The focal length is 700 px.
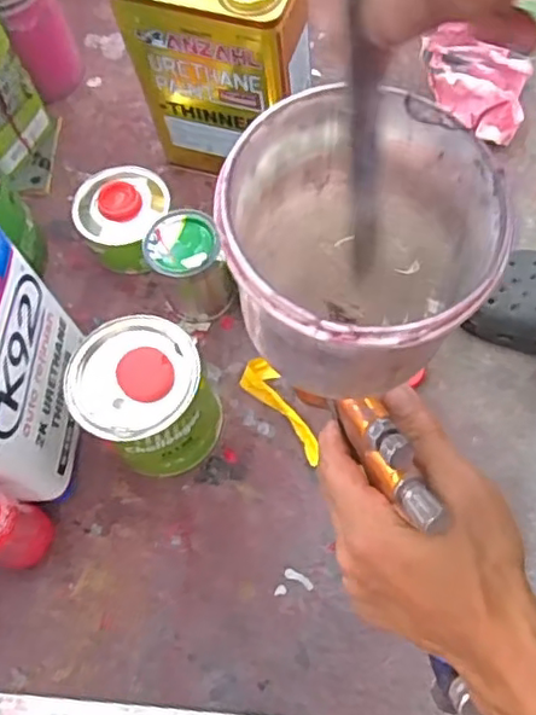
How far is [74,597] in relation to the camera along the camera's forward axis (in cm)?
68.2

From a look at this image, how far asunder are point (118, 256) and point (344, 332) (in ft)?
1.93

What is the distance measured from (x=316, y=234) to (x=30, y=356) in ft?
1.20

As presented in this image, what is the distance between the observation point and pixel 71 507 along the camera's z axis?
2.339ft

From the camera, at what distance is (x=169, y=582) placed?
0.68m

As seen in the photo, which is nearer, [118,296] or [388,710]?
[388,710]

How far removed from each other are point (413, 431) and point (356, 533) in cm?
5.8

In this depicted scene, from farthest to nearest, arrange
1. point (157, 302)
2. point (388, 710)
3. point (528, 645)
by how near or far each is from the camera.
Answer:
point (157, 302) → point (388, 710) → point (528, 645)

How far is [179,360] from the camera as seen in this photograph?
2.044ft

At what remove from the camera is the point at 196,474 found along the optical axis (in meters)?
0.71

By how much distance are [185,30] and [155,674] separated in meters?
0.58

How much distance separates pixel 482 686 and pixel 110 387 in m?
0.38

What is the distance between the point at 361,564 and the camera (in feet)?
1.15

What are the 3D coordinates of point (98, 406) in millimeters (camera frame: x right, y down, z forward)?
(-133, 37, 606)

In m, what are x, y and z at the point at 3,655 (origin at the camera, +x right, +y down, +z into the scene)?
(-0.222, 0.254, 0.669)

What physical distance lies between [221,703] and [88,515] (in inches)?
8.30

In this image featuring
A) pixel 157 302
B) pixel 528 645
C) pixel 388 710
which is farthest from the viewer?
pixel 157 302

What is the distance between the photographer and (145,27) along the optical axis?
2.167 ft

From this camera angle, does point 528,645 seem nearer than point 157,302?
Yes

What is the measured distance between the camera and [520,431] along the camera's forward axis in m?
0.68

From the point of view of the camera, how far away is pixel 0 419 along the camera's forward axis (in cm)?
57.7

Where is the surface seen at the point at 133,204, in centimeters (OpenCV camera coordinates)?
(-13.7, -16.7, 76.5)

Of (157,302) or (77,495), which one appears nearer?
(77,495)
